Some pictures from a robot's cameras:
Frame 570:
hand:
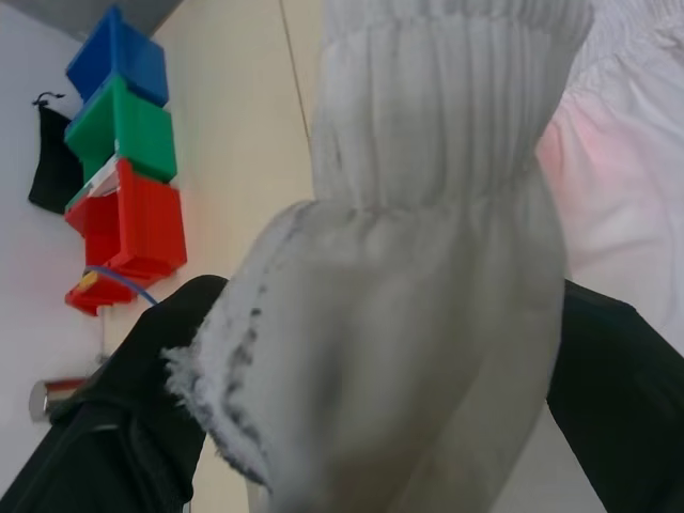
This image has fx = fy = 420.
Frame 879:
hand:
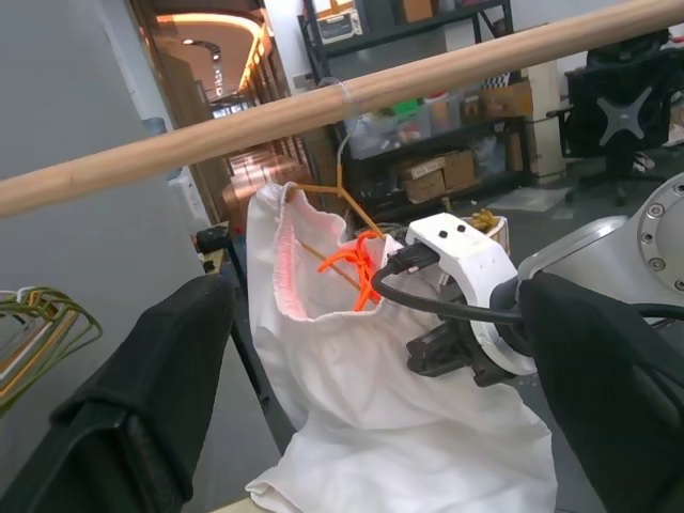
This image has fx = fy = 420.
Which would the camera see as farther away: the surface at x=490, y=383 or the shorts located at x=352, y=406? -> The shorts located at x=352, y=406.
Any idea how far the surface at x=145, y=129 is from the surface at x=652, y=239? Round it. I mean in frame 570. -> 56cm.
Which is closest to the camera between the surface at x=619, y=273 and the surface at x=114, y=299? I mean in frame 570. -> The surface at x=619, y=273.
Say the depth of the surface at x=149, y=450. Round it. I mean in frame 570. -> 6cm.
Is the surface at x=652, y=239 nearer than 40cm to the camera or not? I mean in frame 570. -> Yes.
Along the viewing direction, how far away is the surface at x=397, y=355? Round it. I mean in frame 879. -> 34cm.
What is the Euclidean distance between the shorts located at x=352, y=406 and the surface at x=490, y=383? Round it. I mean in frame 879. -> 12cm.
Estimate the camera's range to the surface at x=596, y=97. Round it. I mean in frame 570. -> 25cm.
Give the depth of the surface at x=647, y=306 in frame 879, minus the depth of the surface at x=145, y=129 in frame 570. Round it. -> -36cm.
